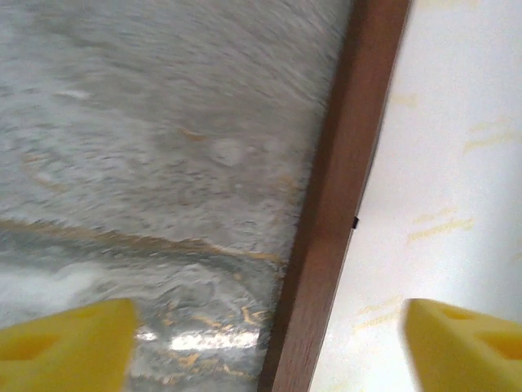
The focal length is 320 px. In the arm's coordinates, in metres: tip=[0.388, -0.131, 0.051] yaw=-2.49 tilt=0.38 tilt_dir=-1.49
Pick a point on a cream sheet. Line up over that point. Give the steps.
Cream sheet: at (457, 163)
Going straight down, the gripper lands at: (250, 273)
Error right in the picture ≈ 0.090 m
Error up in the picture ≈ 0.043 m
Picture right, in the arm's axes = (cos(yaw), sin(yaw)) = (cos(-2.49), sin(-2.49)) = (-0.795, -0.606)
Picture up, in the arm's axes = (-sin(yaw), cos(yaw)) = (0.606, -0.795)
Move = error right · picture right + error up · picture up = 0.090 · (-0.795, -0.606) + 0.043 · (0.606, -0.795) = (-0.045, -0.089) m
Target = tip + move = (0.388, -0.131) + (-0.045, -0.089) = (0.343, -0.220) m
Length of the move = √((-0.045)² + (-0.089)²) = 0.100 m
Lined up before moving (within 0.02 m)? 0.100 ≥ 0.02, so no
